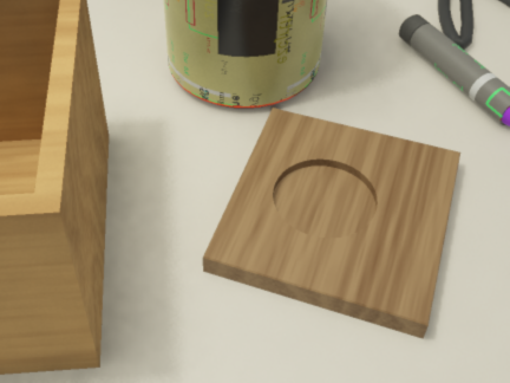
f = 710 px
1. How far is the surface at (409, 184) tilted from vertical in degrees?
90°
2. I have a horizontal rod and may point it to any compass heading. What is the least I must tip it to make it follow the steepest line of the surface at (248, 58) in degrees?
90°
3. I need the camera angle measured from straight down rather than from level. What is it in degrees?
41°
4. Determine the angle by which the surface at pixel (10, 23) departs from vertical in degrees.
0°
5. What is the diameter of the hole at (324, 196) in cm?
4.1 cm
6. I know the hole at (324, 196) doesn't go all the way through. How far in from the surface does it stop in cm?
0.4 cm
